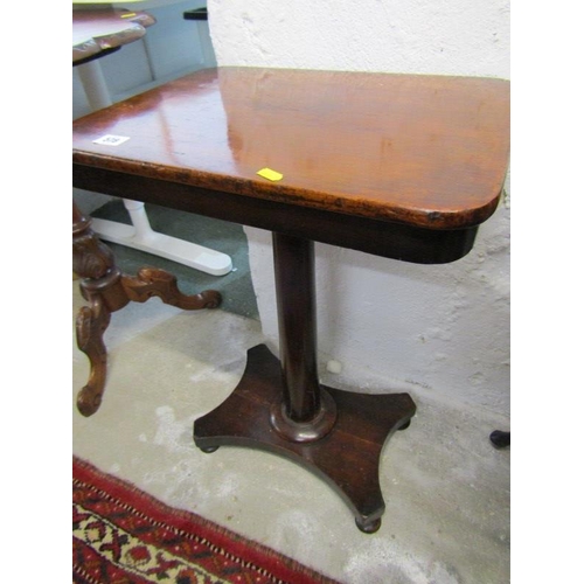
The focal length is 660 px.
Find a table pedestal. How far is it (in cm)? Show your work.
Pixel: (304, 402)
Opposite edges: (273, 236), (362, 530)
Span in the image = √((362 - 273)² + (530 - 236)²) = 307 px
Actual span ≈ 57.5 cm
Depth = focal length · actual span / span in the image = 660 · 57.5 / 307 = 123.6 cm
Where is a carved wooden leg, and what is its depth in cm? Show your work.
Pixel: (112, 300)
Opposite edges: (94, 412), (112, 254)
Span in the image = √((112 - 94)² + (412 - 254)²) = 159 px
Actual span ≈ 35.2 cm
Depth = focal length · actual span / span in the image = 660 · 35.2 / 159 = 146.1 cm
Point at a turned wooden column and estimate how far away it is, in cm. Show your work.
Pixel: (299, 345)
Opposite edges: (292, 237), (306, 440)
Span in the image = √((306 - 292)² + (440 - 237)²) = 203 px
Actual span ≈ 36.0 cm
Depth = focal length · actual span / span in the image = 660 · 36.0 / 203 = 117.0 cm
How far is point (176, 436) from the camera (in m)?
1.31
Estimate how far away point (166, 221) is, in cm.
209.0
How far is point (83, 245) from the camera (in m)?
1.41
